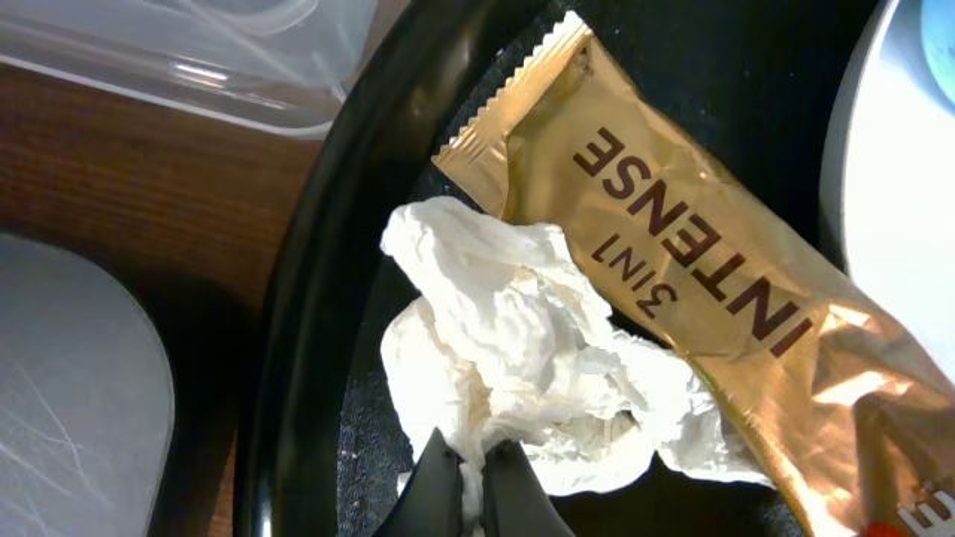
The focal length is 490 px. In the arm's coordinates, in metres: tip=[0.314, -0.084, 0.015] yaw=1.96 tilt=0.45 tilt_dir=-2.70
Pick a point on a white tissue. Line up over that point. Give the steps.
White tissue: pixel (512, 364)
Spot straight below the gripper: (476, 408)
Offset right in the picture ≈ 0.006 m
Offset up in the picture ≈ 0.018 m
Picture right, in the arm's axes = (cos(yaw), sin(yaw)) = (cos(1.96), sin(1.96)) = (-0.379, 0.925)
Picture up, in the arm's axes = (-sin(yaw), cos(yaw)) = (-0.925, -0.379)
Move = offset right × picture right + offset up × picture up = 0.006 × (-0.379, 0.925) + 0.018 × (-0.925, -0.379) = (-0.019, -0.001) m
Target = tip + move = (0.314, -0.084) + (-0.019, -0.001) = (0.295, -0.085) m
Distance to move = √((-0.019)² + (-0.001)²) = 0.019 m
Lined up before the move (within 0.02 m)? 0.019 < 0.02, so yes
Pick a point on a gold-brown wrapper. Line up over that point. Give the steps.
Gold-brown wrapper: pixel (569, 157)
Spot straight below the gripper: (476, 408)
Offset right in the picture ≈ 0.018 m
Offset up in the picture ≈ 0.057 m
Picture right, in the arm's axes = (cos(yaw), sin(yaw)) = (cos(1.96), sin(1.96)) = (-0.379, 0.925)
Picture up, in the arm's axes = (-sin(yaw), cos(yaw)) = (-0.925, -0.379)
Move = offset right × picture right + offset up × picture up = 0.018 × (-0.379, 0.925) + 0.057 × (-0.925, -0.379) = (-0.060, -0.005) m
Target = tip + move = (0.314, -0.084) + (-0.060, -0.005) = (0.254, -0.089) m
Distance to move = √((-0.060)² + (-0.005)²) = 0.060 m
Lined up before the move (within 0.02 m)? 0.060 ≥ 0.02, so no
